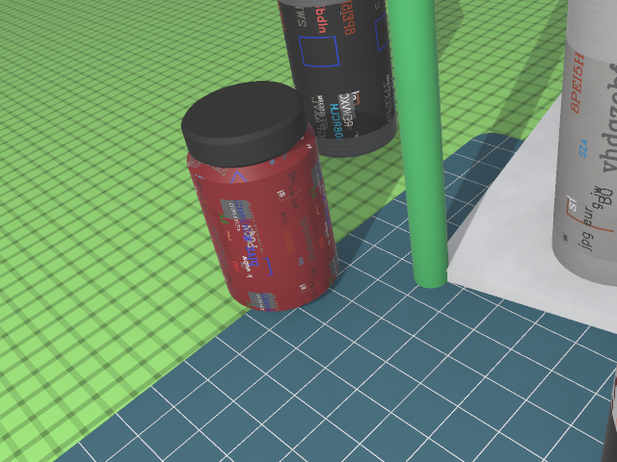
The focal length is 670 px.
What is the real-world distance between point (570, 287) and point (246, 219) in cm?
15.4

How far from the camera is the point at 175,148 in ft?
1.66

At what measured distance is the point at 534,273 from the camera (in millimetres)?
326

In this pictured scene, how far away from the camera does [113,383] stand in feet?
1.08

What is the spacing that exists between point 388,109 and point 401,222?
3.84 inches

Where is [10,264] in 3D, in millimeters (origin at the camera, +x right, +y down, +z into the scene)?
(-187, 21, 423)

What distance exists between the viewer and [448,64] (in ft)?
1.77

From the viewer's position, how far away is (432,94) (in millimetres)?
278

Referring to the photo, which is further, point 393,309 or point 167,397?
point 393,309

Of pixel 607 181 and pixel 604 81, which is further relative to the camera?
pixel 607 181

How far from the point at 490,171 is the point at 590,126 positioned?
141mm

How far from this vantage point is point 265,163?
29.2 centimetres

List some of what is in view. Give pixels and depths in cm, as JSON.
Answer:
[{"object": "jar", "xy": [262, 193], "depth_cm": 29.5}]

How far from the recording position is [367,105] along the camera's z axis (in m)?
0.43

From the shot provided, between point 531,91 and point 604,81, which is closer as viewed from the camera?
point 604,81

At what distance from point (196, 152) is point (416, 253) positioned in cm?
11.8

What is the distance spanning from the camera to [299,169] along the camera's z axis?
299 millimetres

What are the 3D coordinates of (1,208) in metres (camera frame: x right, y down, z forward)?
(-0.218, -0.016, 0.479)
